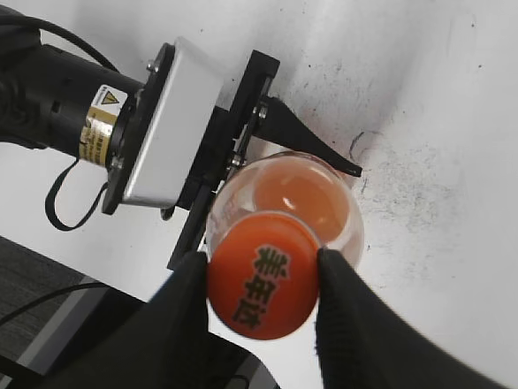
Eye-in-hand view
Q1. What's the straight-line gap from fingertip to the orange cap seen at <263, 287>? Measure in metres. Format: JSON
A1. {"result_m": 0.013}

